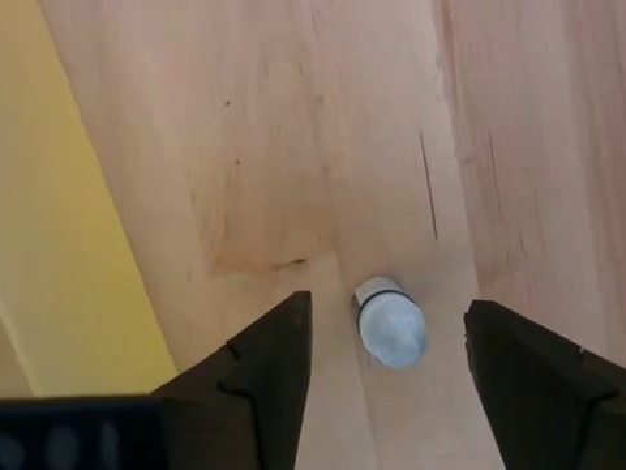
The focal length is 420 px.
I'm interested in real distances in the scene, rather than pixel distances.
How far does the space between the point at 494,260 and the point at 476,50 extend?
7.2 cm

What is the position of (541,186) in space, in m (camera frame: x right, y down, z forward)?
(0.080, -0.017, 0.140)

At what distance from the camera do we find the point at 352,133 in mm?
140

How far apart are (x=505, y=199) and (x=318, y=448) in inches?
4.30

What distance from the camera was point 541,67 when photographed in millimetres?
137

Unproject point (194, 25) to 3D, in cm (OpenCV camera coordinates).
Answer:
(-3.7, -6.7, 13.9)

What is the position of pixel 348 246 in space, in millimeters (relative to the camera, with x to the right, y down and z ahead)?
(12, 4, 143)

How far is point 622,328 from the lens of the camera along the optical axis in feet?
0.47

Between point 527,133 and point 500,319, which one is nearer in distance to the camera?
point 500,319

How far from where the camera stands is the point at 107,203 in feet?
0.47

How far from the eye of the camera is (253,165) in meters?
0.14

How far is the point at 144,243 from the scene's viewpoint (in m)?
0.14

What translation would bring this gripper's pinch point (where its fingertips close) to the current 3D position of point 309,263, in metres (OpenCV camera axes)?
(-0.022, -0.011, 0.036)

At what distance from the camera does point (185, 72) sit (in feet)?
0.46

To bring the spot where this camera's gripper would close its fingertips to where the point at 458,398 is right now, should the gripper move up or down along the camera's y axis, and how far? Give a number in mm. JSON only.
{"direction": "down", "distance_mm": 38}

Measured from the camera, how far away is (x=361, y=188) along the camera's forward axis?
14.2 centimetres

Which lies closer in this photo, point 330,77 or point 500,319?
point 500,319

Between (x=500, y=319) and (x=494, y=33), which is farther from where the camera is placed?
(x=494, y=33)

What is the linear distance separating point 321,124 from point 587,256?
0.343 ft

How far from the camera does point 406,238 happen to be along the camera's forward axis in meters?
0.14

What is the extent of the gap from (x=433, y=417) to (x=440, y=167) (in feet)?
0.29

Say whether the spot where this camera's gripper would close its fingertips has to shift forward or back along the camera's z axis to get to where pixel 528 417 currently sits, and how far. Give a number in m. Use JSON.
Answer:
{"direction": "back", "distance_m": 0.036}

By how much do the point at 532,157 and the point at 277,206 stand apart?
3.52 inches

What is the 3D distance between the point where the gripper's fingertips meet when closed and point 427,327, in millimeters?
43

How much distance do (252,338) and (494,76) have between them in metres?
0.12
